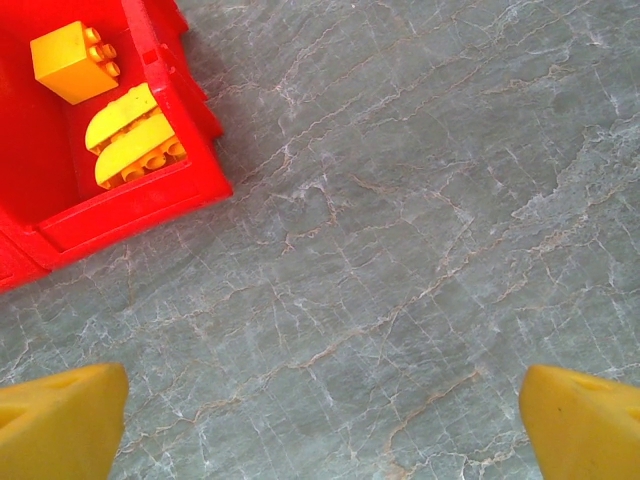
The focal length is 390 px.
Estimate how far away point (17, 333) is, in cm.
25.8
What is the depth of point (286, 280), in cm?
23.1
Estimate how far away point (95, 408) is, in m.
0.081
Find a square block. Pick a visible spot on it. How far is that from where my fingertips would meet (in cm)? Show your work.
Where the fingertips would meet: pixel (325, 383), depth ≈ 9.3 cm
Square block: pixel (74, 64), depth ≈ 25.1 cm
Ahead = object depth - fingertip depth = 25.1 - 9.3 = 15.8 cm
Right of the fingertips ≈ -16.2 cm
Down from the fingertips ≈ -14.7 cm
Total distance = √(ahead² + right² + down²) = √(15.8² + (-16.2)² + (-14.7)²) = 27.0 cm
